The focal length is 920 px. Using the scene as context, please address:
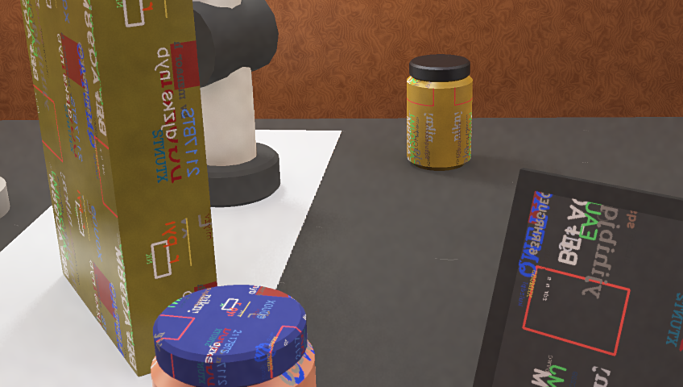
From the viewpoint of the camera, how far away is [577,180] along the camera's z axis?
15.22 inches

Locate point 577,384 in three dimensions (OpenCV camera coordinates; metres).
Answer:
(0.097, 0.079, 0.379)

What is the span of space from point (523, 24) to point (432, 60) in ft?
0.989

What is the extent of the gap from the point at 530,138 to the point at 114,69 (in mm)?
612

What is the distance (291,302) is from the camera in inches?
15.06

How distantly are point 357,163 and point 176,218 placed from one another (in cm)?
41.8

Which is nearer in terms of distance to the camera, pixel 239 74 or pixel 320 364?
pixel 320 364

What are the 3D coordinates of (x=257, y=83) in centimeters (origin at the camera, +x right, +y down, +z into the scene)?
(-11.3, -14.8, 124.1)

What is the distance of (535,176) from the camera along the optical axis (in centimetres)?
39.7

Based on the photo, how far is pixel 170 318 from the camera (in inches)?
14.70

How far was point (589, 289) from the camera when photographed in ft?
1.245

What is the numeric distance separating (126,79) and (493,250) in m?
0.360

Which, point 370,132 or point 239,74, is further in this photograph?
point 370,132

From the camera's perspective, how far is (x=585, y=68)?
119.9 cm

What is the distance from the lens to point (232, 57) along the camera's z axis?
0.824 meters

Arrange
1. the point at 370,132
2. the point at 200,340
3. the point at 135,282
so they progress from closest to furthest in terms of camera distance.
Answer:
the point at 200,340 < the point at 135,282 < the point at 370,132

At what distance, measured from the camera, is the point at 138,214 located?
563 mm
